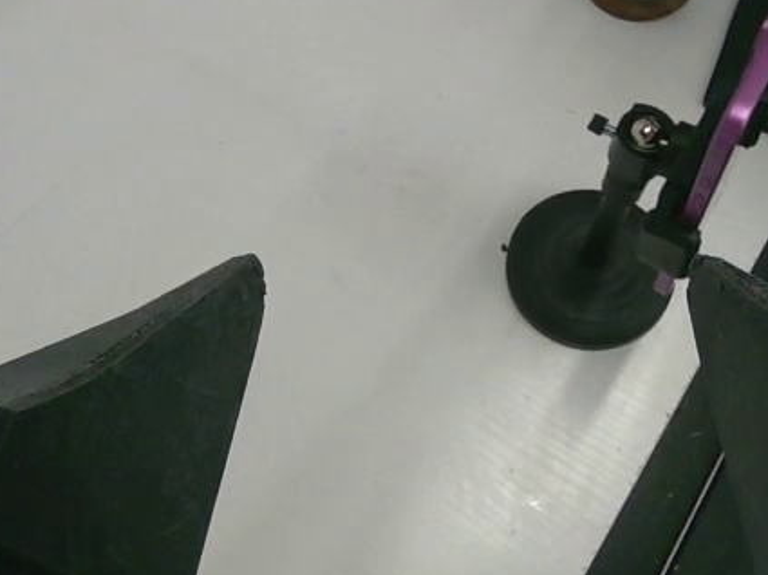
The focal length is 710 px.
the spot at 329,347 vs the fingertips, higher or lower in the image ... lower
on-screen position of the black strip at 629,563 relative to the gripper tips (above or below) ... below
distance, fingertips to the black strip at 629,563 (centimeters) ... 32.5
